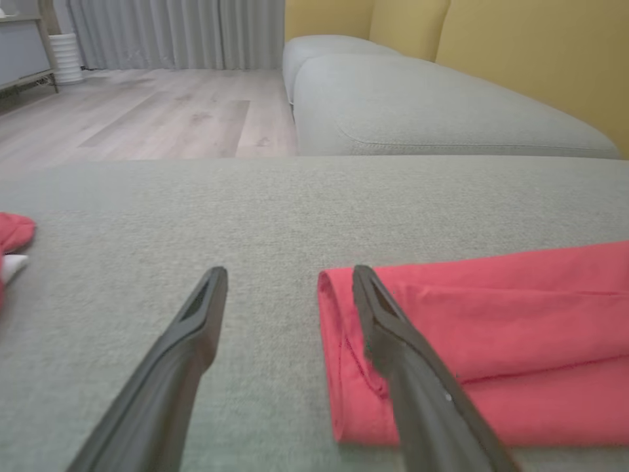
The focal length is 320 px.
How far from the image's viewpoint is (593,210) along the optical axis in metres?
0.274

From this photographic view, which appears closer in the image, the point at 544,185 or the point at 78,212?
the point at 78,212

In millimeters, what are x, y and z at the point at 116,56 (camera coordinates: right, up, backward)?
(-1963, 1793, -3073)

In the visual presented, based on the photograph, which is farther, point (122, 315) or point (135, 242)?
point (135, 242)

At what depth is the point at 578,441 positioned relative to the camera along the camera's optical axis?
12.3cm

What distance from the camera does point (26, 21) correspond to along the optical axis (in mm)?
1885

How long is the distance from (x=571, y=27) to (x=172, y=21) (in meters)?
3.323

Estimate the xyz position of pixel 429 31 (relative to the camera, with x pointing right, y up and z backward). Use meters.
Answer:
(0.516, 0.922, -1.506)

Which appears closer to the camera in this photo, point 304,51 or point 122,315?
point 122,315

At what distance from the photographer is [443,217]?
25.0 cm

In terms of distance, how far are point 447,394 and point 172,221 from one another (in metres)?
0.221

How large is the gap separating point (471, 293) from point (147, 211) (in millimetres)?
233

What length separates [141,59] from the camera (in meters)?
3.112

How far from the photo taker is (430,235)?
0.753 ft

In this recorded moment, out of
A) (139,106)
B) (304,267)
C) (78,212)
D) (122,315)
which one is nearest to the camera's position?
(122,315)

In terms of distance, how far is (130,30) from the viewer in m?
2.976

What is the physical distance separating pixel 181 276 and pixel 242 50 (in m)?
3.604

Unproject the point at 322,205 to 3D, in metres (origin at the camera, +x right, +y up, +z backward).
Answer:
(0.006, 0.024, -0.262)

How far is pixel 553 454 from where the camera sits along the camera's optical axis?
0.406 feet

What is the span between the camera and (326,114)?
726 millimetres

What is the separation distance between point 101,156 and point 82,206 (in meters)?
1.278

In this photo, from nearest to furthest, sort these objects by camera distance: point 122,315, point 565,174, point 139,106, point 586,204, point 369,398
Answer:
point 369,398
point 122,315
point 586,204
point 565,174
point 139,106

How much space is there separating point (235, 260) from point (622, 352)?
201mm
